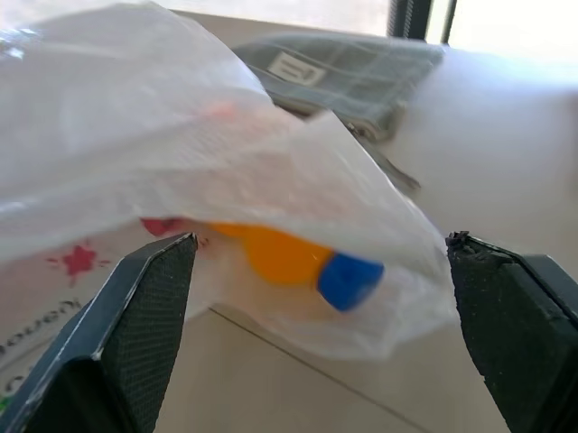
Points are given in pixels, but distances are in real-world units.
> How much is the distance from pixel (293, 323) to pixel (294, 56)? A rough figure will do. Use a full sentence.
The Euclidean distance from pixel (293, 323) to pixel (294, 56) measures 0.26 meters.
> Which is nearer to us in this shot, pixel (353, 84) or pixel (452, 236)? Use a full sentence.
Of pixel (353, 84) and pixel (452, 236), the camera is closer to pixel (452, 236).
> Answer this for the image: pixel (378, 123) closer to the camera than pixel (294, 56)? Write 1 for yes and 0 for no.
1
